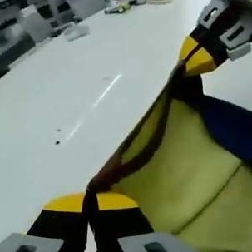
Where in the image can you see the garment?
[141,140]

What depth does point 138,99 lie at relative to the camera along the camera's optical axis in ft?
1.28

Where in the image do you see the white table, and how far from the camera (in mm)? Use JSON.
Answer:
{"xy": [29, 135], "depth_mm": 367}

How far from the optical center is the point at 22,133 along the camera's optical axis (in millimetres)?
376

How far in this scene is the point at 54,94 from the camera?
469mm

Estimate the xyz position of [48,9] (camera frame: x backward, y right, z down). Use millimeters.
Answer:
(-2245, -1198, -1926)

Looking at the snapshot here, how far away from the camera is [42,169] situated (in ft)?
0.99

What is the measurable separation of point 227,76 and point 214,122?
22.7cm

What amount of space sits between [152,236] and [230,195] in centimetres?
20.2

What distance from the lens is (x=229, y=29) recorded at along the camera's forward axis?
16.1cm

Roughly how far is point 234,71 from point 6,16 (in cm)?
278.2

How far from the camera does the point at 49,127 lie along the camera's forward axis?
0.38m

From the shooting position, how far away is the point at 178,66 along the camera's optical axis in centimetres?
19.8

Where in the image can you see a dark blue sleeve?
[246,140]

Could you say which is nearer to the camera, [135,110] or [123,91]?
[135,110]

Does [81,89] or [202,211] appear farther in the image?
[81,89]

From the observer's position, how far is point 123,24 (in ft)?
2.64

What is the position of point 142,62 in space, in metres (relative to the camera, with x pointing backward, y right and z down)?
(-0.502, 0.054, -0.188)

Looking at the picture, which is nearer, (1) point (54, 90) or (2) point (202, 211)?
(2) point (202, 211)

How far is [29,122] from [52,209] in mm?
386
